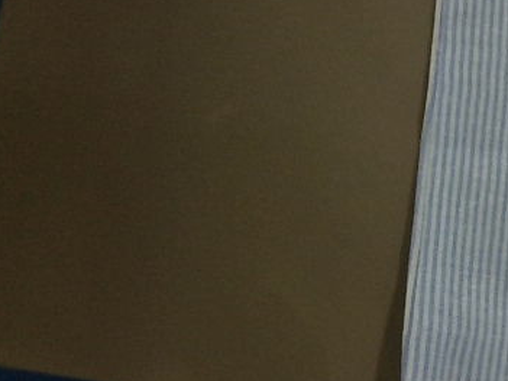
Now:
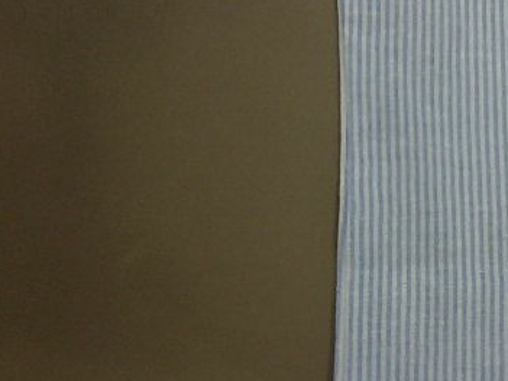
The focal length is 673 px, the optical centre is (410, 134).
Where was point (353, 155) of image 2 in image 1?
[446, 38]
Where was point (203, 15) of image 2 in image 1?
out of view
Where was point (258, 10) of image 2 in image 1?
out of view
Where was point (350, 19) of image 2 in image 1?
out of view
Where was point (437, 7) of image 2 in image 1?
out of view
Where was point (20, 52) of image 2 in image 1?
out of view
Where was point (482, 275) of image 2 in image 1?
out of view
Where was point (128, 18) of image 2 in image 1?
out of view
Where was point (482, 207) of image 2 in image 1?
out of view
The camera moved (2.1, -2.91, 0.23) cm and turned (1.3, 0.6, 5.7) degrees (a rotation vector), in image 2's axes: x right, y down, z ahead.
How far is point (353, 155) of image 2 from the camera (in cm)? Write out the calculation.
Same point in image 1: (446, 38)
Lens distortion: small
Corrected for the turn = (446, 38) rotated by (-1.3, -0.6, -5.7) degrees = (430, 51)
Disparity in y = 51 - 155 = -104 px
Pixels from centre = 51 - 134 = -83 px
Depth = (focal length · move down - pixels from centre · move ahead) / disparity = (673 · (-2.91) - (-83) · 0.23) / (-104) = (-1958.43 - (-19.09)) / (-104) = -1939.34 / (-104) = 18.6 cm
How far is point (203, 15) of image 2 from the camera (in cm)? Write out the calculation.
Same point in image 1: out of view, so can't triangulate
Depth ≈ 18.8 cm
